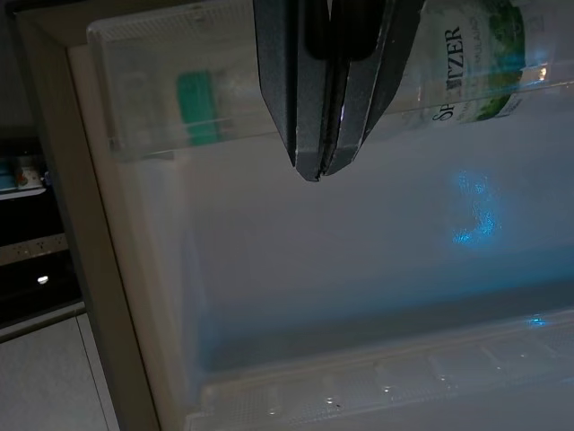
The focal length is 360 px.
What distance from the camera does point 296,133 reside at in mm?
84

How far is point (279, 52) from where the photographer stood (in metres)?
0.069

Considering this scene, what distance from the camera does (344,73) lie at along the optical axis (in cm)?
7.0

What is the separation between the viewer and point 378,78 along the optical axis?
0.235 ft

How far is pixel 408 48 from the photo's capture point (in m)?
0.068

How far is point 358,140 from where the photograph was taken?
8.4 cm

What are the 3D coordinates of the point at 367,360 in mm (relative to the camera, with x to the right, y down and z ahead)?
(54, 97, 244)

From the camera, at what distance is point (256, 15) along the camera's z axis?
67 mm

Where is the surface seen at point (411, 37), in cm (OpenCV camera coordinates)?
(2.2, -3.4, 6.5)

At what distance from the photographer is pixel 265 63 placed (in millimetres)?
73

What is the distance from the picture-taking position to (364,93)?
0.242 feet

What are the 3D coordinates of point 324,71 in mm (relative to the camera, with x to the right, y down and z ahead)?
(7, -29, 70)
